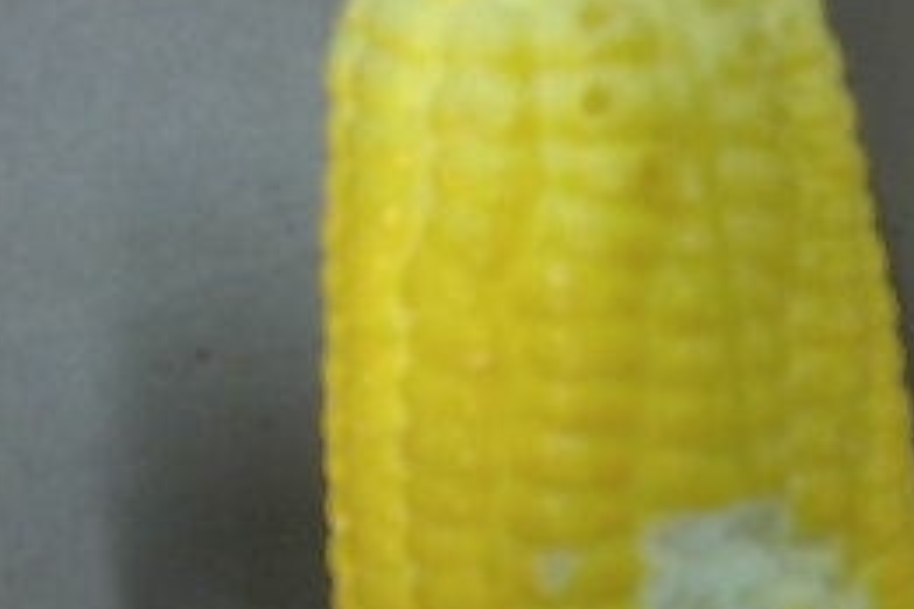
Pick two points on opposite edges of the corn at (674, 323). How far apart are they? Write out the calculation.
Real size: about 4.1 cm
Edges: (328, 359), (892, 302)
Size in the image = sqrt((892 - 328)^2 + (359 - 302)^2) = 567 px
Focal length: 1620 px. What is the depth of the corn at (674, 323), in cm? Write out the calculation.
Distance = focal length * real size / size in the image = 1620 * 4.1 / 567 = 11.7 cm
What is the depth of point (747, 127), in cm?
10.7
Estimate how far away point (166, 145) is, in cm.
14.4
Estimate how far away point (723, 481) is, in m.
0.106
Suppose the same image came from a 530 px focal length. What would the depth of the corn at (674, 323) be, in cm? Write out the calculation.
Distance = focal length * real size / size in the image = 530 * 4.1 / 567 = 3.8 cm
